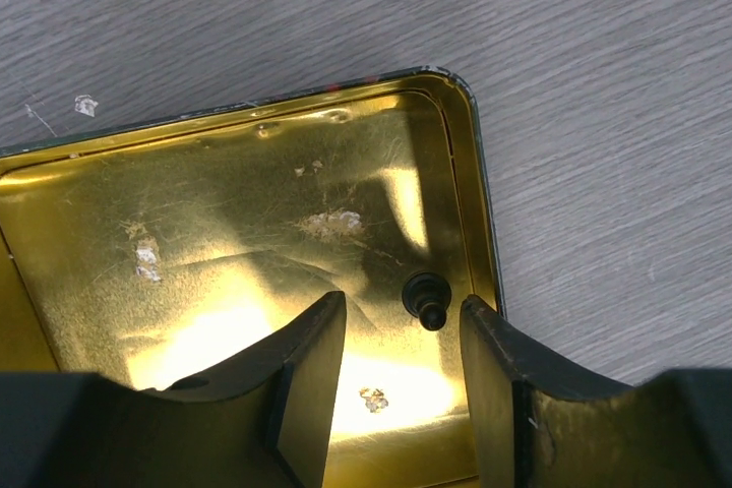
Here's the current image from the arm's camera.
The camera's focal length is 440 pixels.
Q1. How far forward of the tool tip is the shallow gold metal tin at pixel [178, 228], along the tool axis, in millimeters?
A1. Roughly 33 mm.

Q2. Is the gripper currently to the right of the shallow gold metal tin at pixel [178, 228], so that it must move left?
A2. Yes.

